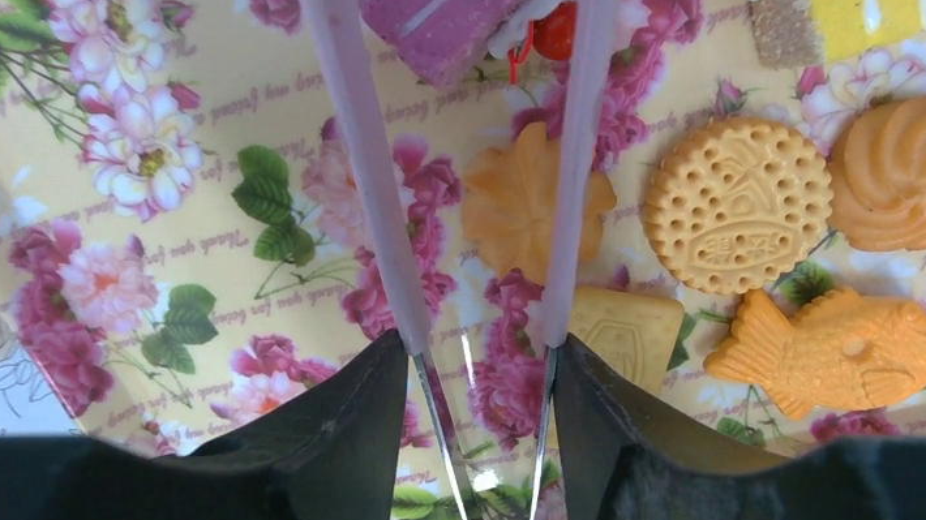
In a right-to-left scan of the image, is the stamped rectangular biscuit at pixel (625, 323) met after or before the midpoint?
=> before
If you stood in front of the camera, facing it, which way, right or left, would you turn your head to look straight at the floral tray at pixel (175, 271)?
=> right
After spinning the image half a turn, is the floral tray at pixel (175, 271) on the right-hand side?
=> yes
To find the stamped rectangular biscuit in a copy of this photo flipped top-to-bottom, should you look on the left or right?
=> right
